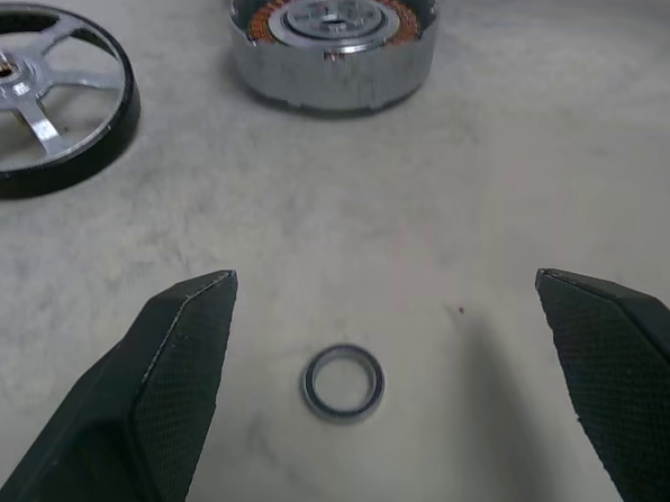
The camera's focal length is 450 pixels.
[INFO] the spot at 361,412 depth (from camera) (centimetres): 12
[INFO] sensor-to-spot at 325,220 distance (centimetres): 16
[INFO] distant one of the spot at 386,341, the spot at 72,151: spot at 72,151
